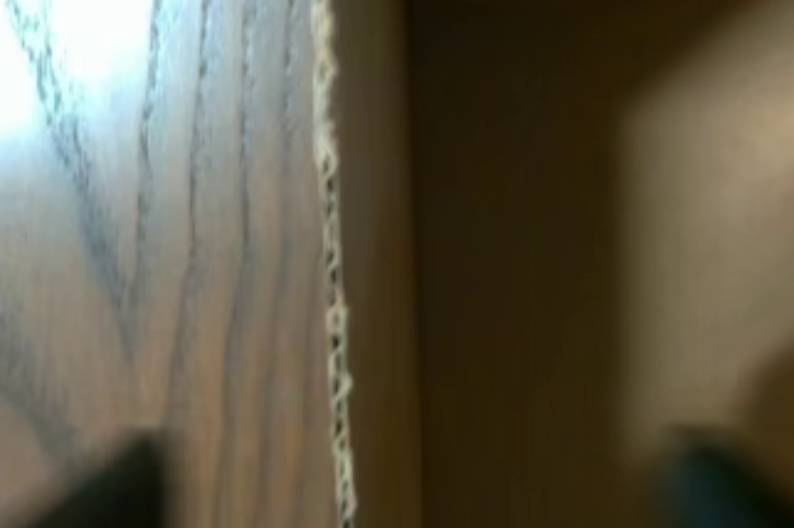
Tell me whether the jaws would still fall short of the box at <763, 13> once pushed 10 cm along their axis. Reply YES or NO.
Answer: NO.
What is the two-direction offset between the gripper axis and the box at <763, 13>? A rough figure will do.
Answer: 7 cm right, then 4 cm up.
